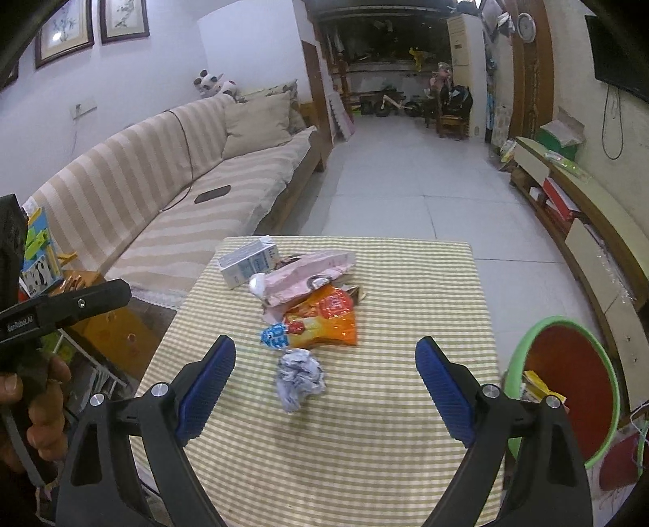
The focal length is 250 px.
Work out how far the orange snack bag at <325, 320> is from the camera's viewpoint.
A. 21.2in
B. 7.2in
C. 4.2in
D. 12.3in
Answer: D. 12.3in
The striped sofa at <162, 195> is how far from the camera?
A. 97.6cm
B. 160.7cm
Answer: A. 97.6cm
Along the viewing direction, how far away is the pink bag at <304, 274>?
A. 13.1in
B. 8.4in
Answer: A. 13.1in
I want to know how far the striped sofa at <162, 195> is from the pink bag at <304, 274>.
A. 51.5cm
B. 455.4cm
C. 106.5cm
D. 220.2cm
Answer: C. 106.5cm
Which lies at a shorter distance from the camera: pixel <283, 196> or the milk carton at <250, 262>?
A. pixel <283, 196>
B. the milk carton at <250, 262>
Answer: B. the milk carton at <250, 262>
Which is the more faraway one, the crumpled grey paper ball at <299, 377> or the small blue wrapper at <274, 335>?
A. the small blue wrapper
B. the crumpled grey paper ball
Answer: A. the small blue wrapper
